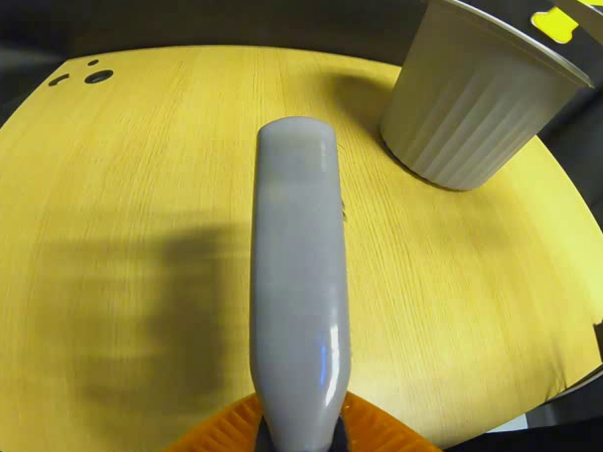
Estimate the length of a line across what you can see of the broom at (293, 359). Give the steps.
Actual span ≈ 3.4 cm
Endpoints: (250, 359), (350, 359)
Span in the image = 350 − 250 = 100 px
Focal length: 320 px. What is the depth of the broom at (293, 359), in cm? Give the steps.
Depth = focal length × actual span ÷ span in the image = 320 × 3.4 ÷ 100 = 10.9 cm
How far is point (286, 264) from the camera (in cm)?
11.0
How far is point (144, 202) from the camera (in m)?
0.271
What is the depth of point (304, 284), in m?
0.108
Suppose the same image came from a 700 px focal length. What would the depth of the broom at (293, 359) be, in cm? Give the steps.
Depth = focal length × actual span ÷ span in the image = 700 × 3.4 ÷ 100 = 23.8 cm
